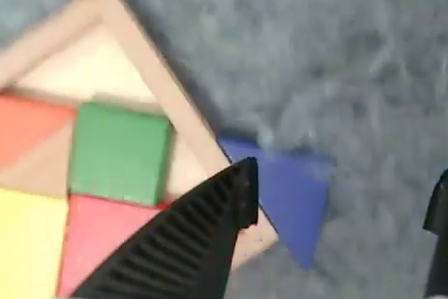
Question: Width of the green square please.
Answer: 3.9 cm

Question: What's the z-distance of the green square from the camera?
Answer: 18.3 cm

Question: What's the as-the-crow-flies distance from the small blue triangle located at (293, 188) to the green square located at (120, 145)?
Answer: 7.5 cm

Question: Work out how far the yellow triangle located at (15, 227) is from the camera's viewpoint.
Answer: 18.7 cm

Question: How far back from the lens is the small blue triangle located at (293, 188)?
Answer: 18.8 cm

